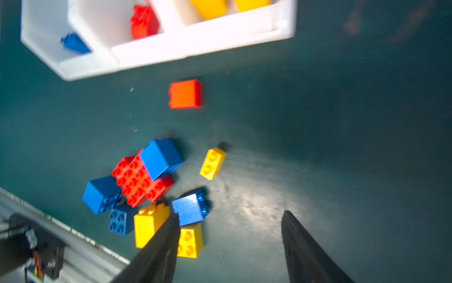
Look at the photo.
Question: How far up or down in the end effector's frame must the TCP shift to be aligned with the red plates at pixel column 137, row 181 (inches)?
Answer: 2.8 inches down

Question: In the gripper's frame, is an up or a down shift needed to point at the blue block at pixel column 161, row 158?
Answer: down

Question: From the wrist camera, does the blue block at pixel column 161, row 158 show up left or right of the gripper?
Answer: left

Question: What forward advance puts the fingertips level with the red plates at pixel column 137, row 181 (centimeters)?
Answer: about 11.2 centimeters

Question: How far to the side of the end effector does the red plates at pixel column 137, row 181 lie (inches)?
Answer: 4.9 inches to the left

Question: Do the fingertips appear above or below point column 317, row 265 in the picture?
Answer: above

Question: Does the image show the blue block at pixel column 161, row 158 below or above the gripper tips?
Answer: above

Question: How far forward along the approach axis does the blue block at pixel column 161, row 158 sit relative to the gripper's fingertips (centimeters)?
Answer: about 10.1 centimeters

